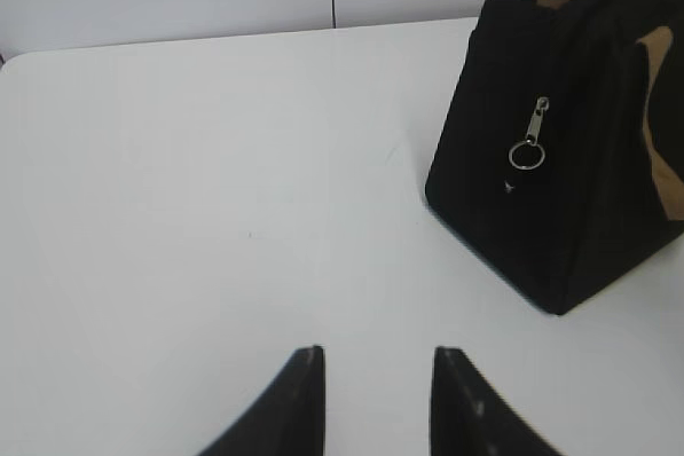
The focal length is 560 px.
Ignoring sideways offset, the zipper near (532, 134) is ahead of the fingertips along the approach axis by 28.6 cm.
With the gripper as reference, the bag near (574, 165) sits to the right.
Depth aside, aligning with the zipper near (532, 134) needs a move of 10.9 cm to the right and 0.1 cm up.
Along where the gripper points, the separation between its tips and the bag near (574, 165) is 26.3 cm.
